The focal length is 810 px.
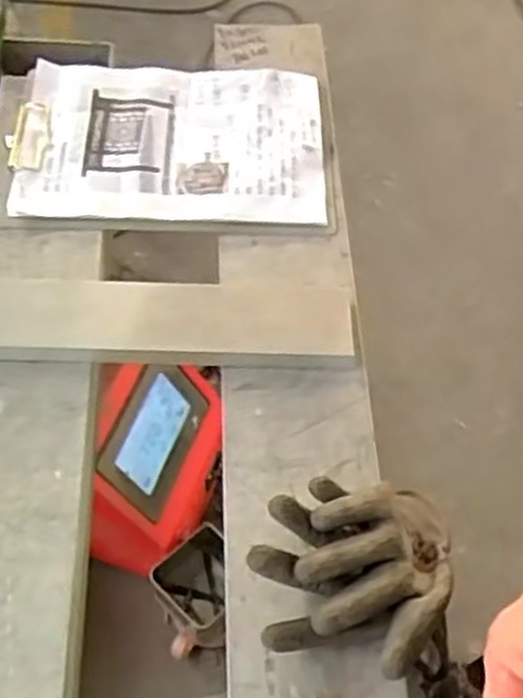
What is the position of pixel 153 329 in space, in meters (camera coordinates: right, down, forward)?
(-0.088, -0.016, 0.657)

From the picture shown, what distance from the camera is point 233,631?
552 mm

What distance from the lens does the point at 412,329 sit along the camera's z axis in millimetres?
1483

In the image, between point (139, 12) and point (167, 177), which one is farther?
point (139, 12)

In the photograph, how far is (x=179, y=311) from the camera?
0.68m

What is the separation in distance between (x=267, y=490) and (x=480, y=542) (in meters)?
0.77

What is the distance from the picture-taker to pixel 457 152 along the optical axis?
164.0 cm

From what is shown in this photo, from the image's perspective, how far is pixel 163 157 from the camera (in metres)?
0.79

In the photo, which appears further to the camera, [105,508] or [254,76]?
[105,508]

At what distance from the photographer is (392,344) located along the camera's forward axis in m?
1.46

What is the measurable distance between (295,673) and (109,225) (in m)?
0.43

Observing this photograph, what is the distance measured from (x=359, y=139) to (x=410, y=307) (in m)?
0.35

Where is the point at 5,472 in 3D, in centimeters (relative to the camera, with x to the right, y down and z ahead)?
(-19.6, 9.4, 60.8)

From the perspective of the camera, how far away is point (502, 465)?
1373mm

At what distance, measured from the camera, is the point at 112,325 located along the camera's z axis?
65.7 cm

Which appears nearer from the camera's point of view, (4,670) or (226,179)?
(4,670)

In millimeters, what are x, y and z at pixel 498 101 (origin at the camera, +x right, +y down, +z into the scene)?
(496, -519, 1727)

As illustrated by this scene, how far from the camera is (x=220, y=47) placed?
913mm

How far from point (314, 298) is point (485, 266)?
3.067 ft

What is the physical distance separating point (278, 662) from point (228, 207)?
0.42 m

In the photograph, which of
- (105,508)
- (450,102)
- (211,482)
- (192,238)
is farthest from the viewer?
(450,102)

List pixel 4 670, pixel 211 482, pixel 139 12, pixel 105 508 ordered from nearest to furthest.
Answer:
pixel 4 670 < pixel 105 508 < pixel 211 482 < pixel 139 12

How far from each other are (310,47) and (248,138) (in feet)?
0.53
